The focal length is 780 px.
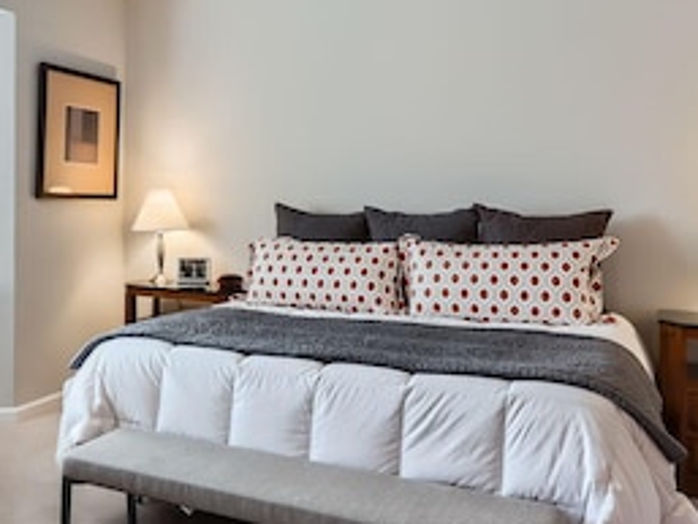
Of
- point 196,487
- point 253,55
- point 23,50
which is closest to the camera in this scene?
point 196,487

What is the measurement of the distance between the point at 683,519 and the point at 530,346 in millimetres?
696

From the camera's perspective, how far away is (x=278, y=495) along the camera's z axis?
2.28 meters

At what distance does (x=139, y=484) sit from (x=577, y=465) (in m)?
1.25

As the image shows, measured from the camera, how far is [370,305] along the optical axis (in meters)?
3.89

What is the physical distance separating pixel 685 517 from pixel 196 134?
3364mm

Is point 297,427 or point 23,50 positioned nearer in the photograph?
point 297,427

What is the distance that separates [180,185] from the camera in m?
4.99

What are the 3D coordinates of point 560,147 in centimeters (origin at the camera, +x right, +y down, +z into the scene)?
(103, -60, 429)

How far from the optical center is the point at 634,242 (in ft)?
13.8

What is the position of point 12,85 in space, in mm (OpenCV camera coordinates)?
(-1846, -968, 3975)

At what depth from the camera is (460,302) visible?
12.4 ft

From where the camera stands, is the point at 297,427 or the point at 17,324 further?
the point at 17,324

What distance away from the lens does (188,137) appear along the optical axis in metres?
4.95

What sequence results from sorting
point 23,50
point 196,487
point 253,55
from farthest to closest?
1. point 253,55
2. point 23,50
3. point 196,487

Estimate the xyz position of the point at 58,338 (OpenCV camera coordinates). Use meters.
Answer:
(-1.75, 0.46, 4.50)

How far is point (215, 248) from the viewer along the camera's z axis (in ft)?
16.2

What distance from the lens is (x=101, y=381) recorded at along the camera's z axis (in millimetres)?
2902

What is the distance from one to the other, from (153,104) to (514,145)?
226 centimetres

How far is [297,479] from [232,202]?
2763 millimetres

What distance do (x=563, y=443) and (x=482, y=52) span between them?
2.58m

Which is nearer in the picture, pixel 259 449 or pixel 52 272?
pixel 259 449

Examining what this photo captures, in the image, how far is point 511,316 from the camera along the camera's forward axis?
372 cm
